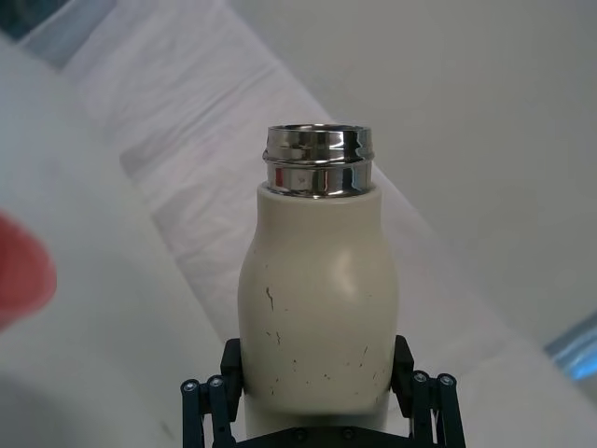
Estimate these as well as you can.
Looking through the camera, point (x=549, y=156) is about 0.68 m away.
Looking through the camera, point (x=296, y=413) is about 0.14 m away.
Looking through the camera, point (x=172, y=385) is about 0.34 m away.
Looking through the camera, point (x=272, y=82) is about 0.61 m away.
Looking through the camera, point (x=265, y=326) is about 0.14 m away.
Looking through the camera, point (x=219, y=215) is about 0.58 m away.
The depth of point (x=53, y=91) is 0.56 m.
